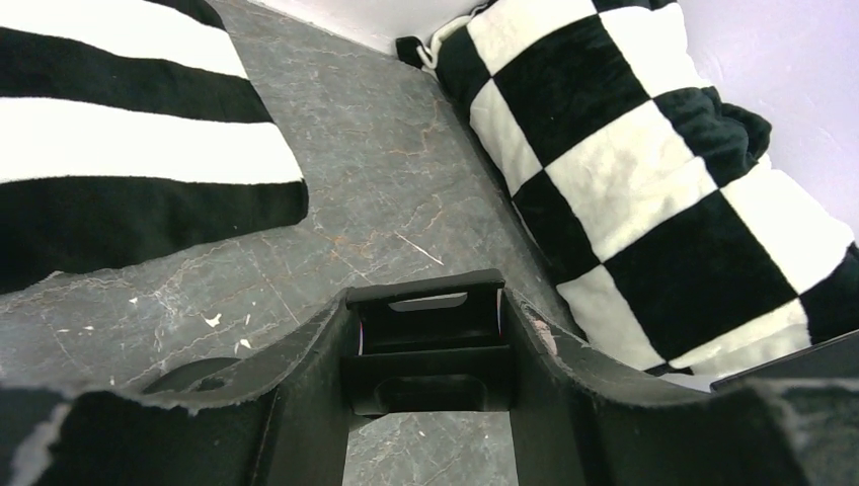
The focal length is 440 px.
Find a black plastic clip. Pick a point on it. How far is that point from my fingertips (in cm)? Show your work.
Where the fingertips would meet: pixel (430, 299), depth ~ 14.9 cm
Black plastic clip: pixel (431, 365), depth ~ 11.4 cm
Ahead = object depth - fingertip depth = 11.4 - 14.9 = -3.5 cm
Right of the fingertips ~ 0.1 cm
Down from the fingertips ~ 1.3 cm
Total distance = sqrt(ahead**2 + right**2 + down**2) = sqrt((-3.5)**2 + 0.1**2 + 1.3**2) = 3.7 cm
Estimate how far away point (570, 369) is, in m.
0.08
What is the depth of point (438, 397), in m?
0.11
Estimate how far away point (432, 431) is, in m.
0.36
